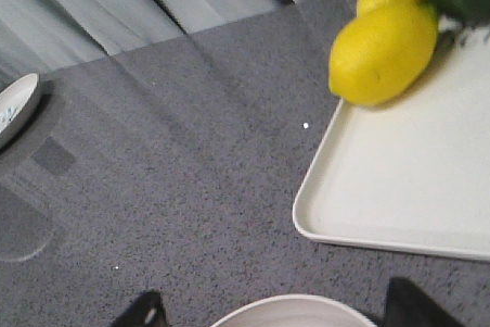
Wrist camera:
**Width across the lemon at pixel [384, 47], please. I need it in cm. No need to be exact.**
Approximately 7 cm.

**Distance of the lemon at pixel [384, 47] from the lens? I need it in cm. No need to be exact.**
Approximately 39 cm.

